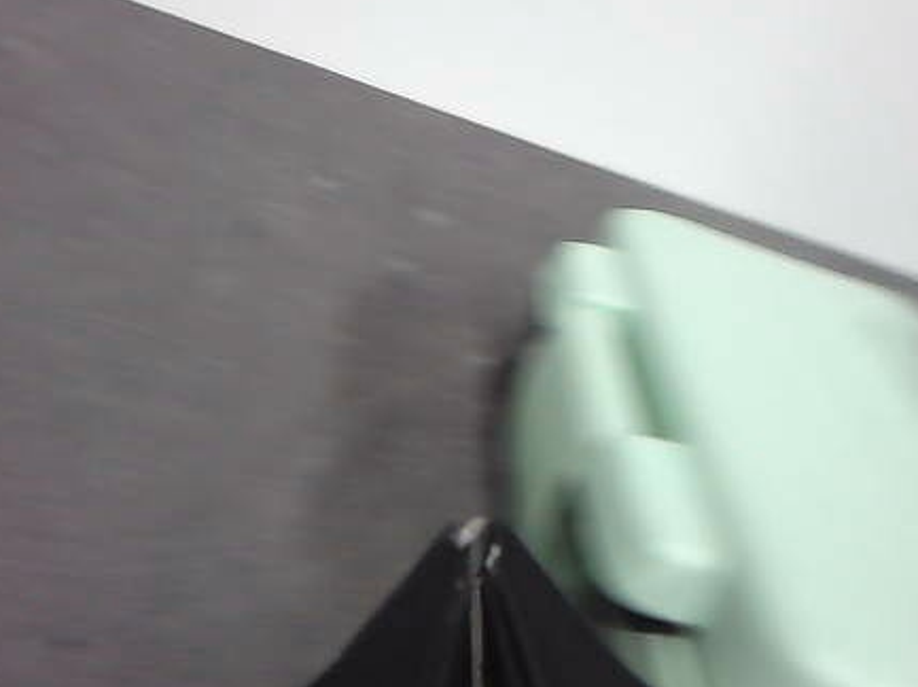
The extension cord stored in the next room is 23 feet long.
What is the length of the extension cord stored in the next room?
The extension cord stored in the next room is 23 feet long.

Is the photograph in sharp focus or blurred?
It is blurred.

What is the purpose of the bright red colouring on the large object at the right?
The object is pale green, not red.

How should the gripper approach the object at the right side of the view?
It should approach slowly and close gently, as the object's material and firmness are unclear from the image.

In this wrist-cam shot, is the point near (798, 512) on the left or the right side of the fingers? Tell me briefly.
Right, judging by the image.

